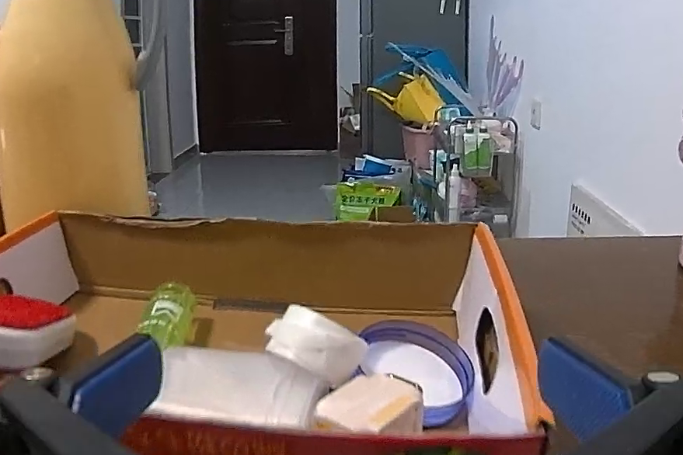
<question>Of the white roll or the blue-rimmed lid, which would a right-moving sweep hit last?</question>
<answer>the blue-rimmed lid</answer>
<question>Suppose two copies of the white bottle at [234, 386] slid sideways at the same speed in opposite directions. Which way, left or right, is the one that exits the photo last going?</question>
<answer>right</answer>
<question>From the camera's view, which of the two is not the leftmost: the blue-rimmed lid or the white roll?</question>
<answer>the blue-rimmed lid</answer>
